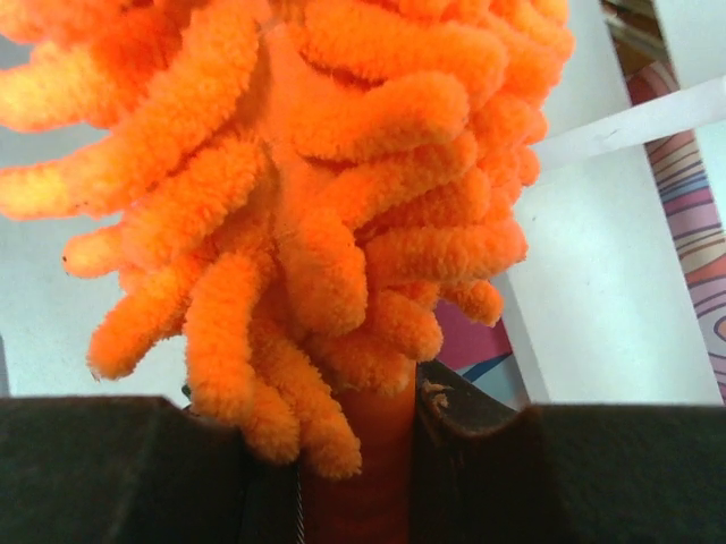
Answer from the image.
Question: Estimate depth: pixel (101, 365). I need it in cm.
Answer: approx. 6.6 cm

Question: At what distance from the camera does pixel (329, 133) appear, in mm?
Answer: approx. 62 mm

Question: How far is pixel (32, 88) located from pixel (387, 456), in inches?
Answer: approx. 3.0 in

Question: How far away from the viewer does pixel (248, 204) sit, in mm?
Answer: approx. 67 mm

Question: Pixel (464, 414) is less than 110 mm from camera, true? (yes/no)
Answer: yes

